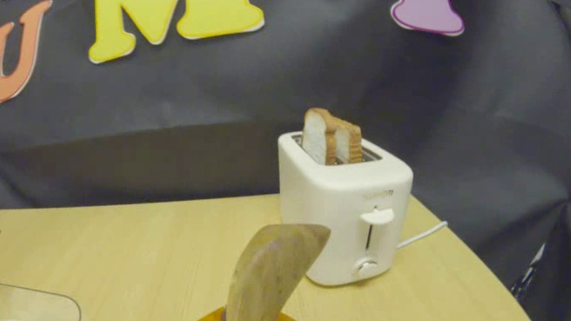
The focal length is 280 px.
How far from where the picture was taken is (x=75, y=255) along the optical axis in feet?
1.117

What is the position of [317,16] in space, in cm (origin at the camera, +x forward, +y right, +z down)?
(39.7, 6.2, -27.0)

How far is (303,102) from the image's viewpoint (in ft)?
1.519

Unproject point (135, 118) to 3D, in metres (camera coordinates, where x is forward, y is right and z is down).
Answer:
(0.465, -0.275, -0.103)

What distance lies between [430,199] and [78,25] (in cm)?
84.5

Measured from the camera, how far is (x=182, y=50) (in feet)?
1.404

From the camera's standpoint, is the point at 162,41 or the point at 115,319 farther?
the point at 162,41

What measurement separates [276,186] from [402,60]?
0.359 m

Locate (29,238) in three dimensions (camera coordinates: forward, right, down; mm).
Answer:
(373, -538, 158)

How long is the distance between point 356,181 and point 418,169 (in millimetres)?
328

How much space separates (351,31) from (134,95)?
1.313 ft

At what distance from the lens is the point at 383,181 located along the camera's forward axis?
263 millimetres

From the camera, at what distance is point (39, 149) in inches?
18.49

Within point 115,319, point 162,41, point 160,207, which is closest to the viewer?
point 115,319

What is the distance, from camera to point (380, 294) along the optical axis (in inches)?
11.04

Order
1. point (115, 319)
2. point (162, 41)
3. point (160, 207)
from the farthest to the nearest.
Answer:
1. point (160, 207)
2. point (162, 41)
3. point (115, 319)

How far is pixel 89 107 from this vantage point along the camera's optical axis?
1.490ft

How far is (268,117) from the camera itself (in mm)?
472

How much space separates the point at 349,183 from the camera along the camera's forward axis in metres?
0.260

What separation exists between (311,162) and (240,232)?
7.60 inches

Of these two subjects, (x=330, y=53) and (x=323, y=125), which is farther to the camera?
(x=330, y=53)

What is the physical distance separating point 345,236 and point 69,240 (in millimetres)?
482
